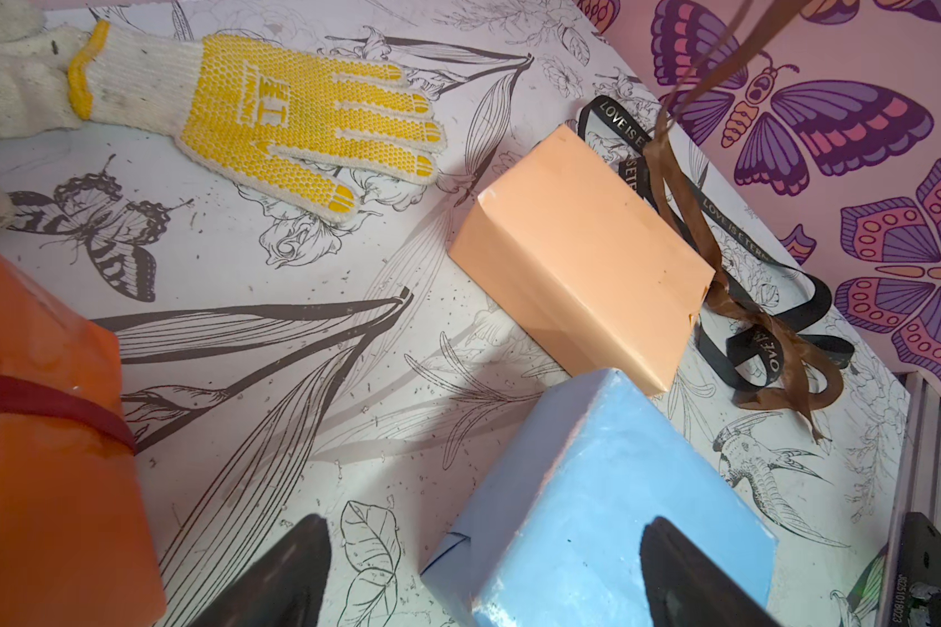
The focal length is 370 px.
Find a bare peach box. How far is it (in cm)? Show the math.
Position in the image: (578, 253)
Edge pixels: (496, 179), (680, 360)
Apparent size = sqrt((680 - 496)^2 + (360 - 179)^2) = 258 px
Actual size: about 16.6 cm
Distance from the camera = focal length * actual size / apparent size = 370 * 16.6 / 258 = 23.8 cm
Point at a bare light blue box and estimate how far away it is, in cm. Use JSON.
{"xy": [603, 518], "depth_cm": 17.0}
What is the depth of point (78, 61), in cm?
22.0
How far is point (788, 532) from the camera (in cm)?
31.1
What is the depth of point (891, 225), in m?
0.441
